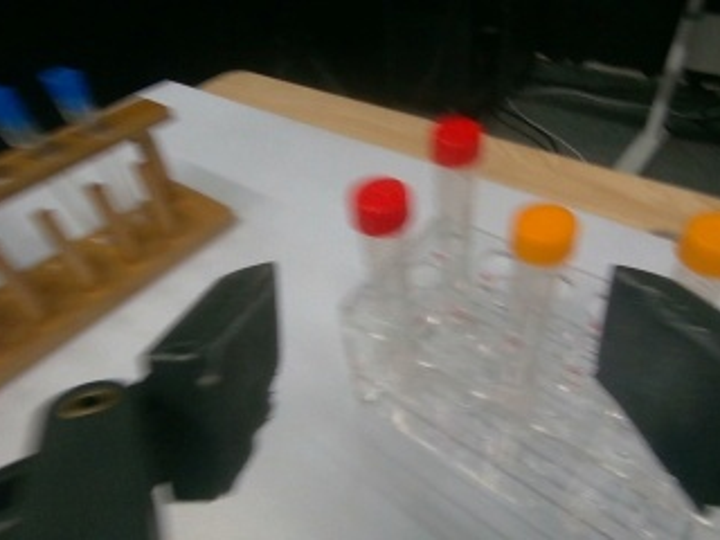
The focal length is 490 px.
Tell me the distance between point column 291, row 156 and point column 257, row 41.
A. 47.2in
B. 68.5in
A.
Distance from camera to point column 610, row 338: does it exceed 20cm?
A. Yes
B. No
B.
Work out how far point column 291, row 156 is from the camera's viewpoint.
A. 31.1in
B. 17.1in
B.
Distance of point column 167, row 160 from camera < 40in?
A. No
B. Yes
B.
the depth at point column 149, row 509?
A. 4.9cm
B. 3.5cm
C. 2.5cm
A.
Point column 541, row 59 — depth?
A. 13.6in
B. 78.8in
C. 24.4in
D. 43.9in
B.
